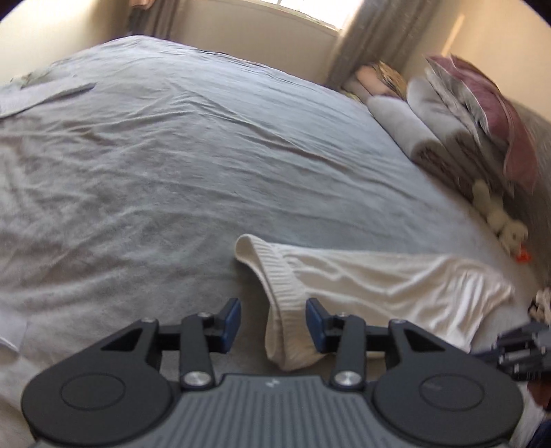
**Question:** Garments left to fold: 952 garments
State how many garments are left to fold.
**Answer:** There are 952 garments left to fold.

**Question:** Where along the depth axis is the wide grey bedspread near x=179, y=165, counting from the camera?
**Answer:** 30.3cm.

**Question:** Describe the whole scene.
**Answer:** A light-coloured garment lies crumpled on a bed with a grey cover, with black gripper parts in front of it. Pillows and a soft toy sit along the far right side of the bed. The far background is bright and blurry.

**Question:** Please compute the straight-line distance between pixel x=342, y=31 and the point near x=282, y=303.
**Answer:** 253.6cm.

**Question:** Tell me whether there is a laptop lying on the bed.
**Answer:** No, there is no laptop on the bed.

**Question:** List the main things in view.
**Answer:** Bed with grey cover, pale garment, pillows, soft toy, black gripper parts

